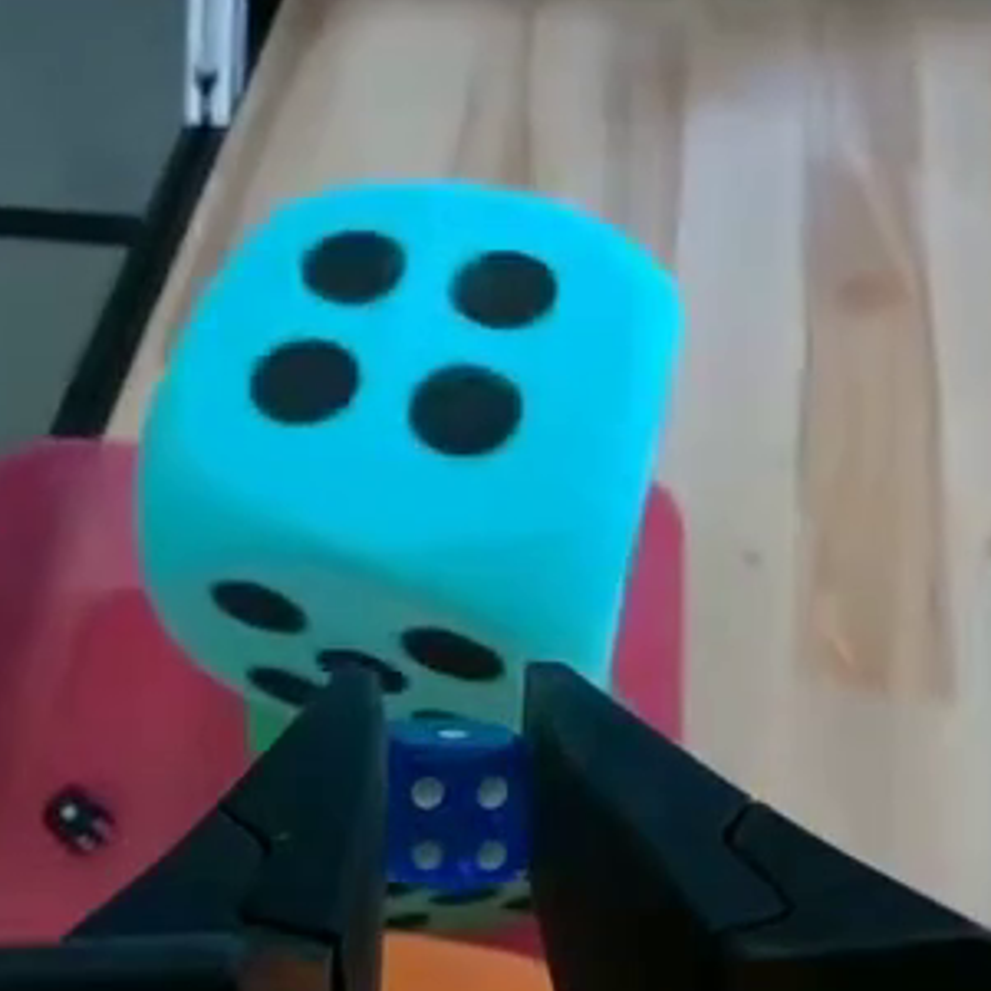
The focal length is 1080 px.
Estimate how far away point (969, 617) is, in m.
0.304
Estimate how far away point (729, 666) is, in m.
0.305
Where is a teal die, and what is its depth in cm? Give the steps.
Pixel: (400, 436)
Edge pixels: (154, 408), (648, 490)
Size in pixels = sqrt((648 - 154)**2 + (490 - 408)**2) = 501 px
Real size ~ 7.7 cm
Depth = focal length * real size / size in pixels = 1080 * 7.7 / 501 = 16.6 cm
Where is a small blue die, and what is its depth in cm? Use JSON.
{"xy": [459, 762], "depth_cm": 10.1}
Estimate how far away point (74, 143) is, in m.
1.788
